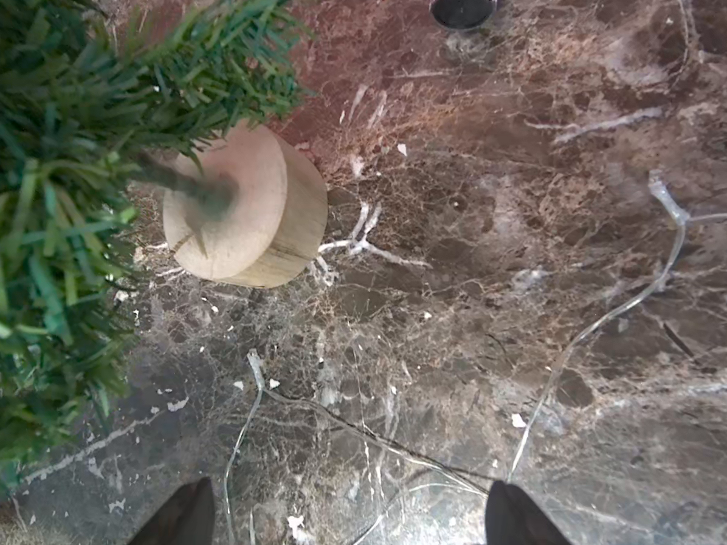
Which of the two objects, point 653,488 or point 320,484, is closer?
point 653,488

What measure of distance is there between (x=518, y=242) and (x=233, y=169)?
0.164 metres

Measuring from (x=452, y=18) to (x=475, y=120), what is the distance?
5.8 centimetres

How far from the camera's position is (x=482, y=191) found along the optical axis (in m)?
0.231

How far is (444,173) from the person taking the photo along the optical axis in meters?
0.241

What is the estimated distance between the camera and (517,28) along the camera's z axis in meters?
0.233

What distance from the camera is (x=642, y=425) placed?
0.632 ft

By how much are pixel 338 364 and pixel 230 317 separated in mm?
90

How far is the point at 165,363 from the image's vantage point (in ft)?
1.012

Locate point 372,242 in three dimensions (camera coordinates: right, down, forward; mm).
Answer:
(5, -18, 253)

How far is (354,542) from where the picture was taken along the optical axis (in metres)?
0.238

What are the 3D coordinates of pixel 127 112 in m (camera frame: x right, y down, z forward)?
(-0.075, -0.047, 0.125)

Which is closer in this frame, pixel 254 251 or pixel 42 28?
pixel 42 28

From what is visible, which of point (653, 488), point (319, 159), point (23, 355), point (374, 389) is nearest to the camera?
point (23, 355)

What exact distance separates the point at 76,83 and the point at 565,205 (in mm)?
212

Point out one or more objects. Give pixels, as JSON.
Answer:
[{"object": "string light", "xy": [591, 329]}]

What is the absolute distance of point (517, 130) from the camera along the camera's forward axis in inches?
8.95

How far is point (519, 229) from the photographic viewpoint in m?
0.222
